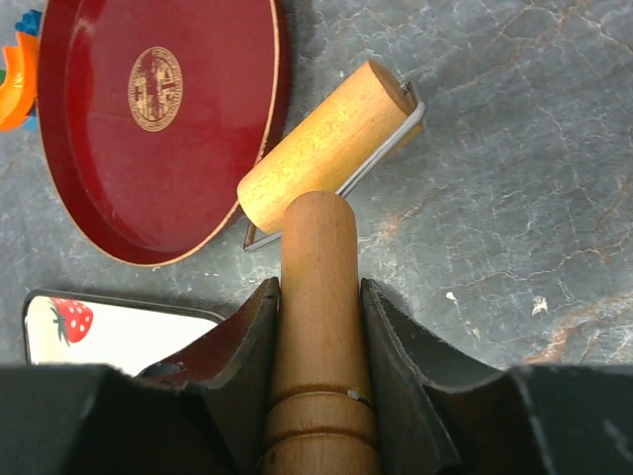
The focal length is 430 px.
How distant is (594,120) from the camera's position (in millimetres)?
206

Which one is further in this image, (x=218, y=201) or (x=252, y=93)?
(x=218, y=201)

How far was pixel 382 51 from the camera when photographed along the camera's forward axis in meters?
0.261

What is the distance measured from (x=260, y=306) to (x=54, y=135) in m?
0.422

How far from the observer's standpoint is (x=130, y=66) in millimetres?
385

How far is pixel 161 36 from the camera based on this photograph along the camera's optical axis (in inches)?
14.19

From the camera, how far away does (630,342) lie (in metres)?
0.205

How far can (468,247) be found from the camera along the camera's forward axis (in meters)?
0.244

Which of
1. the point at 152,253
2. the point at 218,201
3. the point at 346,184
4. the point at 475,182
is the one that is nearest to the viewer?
the point at 346,184

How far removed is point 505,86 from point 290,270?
169mm

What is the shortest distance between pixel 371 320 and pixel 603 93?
0.599 ft

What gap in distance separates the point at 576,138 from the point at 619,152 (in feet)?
0.067

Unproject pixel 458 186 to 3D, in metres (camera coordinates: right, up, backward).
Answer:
(0.082, 0.029, -0.244)

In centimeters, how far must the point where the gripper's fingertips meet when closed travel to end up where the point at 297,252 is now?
1.9

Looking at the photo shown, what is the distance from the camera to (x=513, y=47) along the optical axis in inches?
8.76

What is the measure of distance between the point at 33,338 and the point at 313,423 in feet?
1.836

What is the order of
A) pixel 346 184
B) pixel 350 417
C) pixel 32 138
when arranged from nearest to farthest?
1. pixel 350 417
2. pixel 346 184
3. pixel 32 138

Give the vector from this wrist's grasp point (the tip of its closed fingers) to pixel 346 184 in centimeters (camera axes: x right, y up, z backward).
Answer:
(1.2, 4.3, -5.4)

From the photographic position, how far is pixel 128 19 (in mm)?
381

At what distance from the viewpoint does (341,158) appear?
0.194 m

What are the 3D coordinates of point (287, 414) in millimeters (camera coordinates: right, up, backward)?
(-7, -41, -99)

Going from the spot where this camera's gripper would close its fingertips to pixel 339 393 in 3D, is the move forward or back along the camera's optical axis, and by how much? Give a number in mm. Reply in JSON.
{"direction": "back", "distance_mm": 45}

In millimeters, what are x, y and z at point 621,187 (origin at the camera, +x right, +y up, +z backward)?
(148, 24, -202)

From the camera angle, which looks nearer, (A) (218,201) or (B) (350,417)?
(B) (350,417)

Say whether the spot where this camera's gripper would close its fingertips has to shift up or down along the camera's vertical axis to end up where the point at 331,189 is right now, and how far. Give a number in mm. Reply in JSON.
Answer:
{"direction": "up", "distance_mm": 41}

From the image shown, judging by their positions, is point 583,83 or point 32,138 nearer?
point 583,83
